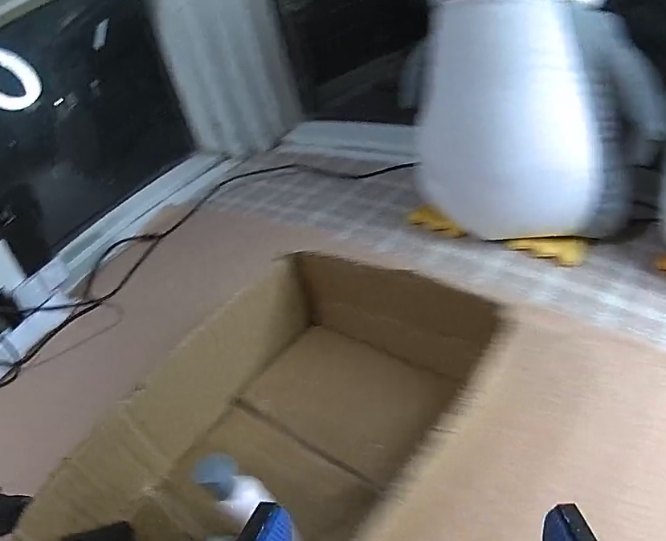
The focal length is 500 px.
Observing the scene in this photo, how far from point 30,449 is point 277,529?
1.174ft

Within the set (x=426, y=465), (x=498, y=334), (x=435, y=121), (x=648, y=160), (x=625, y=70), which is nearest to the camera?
(x=426, y=465)

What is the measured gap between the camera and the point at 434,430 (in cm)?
25.0

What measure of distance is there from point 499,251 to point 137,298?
0.341m

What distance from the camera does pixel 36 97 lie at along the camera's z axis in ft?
1.692

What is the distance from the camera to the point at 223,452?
285mm

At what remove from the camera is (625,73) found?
28.0 centimetres

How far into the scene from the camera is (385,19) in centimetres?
56.0

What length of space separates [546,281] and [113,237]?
508 mm

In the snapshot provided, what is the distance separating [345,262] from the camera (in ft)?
0.993

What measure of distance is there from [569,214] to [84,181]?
57.1 centimetres

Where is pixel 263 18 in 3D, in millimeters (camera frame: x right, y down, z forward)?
(-102, -339, 597)

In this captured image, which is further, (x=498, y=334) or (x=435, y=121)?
(x=435, y=121)

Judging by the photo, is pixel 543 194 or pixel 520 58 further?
pixel 543 194

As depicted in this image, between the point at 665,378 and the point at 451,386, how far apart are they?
0.132 meters

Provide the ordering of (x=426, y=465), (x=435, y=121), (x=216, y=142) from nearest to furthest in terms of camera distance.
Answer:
1. (x=426, y=465)
2. (x=435, y=121)
3. (x=216, y=142)

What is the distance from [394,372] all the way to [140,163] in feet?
1.711

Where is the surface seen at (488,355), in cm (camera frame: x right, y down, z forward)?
(8.3, 4.4, 25.3)

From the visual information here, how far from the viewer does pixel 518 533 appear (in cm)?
19.8

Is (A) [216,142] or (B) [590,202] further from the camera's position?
(A) [216,142]

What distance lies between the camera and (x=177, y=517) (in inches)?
10.01

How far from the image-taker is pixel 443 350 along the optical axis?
0.275 m

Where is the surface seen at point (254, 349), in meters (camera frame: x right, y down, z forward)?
(-0.052, 0.051, 0.324)
